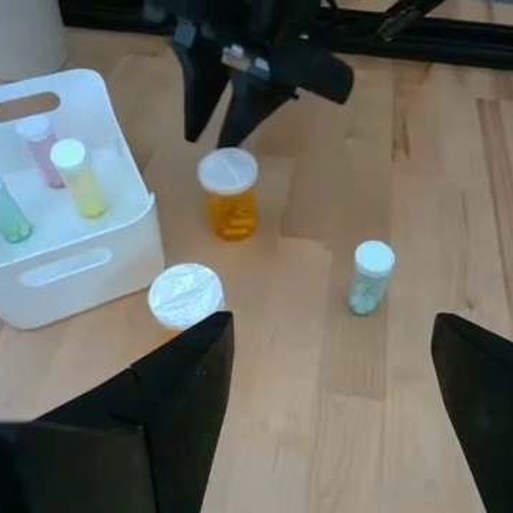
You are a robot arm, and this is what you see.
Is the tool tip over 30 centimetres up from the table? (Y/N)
N
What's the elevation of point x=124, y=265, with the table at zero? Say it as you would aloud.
Four centimetres
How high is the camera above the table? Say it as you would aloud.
Thirty-one centimetres
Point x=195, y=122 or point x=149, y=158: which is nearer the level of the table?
Point x=149, y=158
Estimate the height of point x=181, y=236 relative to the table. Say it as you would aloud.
Zero centimetres
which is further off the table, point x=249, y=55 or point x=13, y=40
Point x=249, y=55
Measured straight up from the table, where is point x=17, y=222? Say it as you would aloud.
Two centimetres
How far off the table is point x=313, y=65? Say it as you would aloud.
Fourteen centimetres
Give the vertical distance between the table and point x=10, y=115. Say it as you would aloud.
Five centimetres
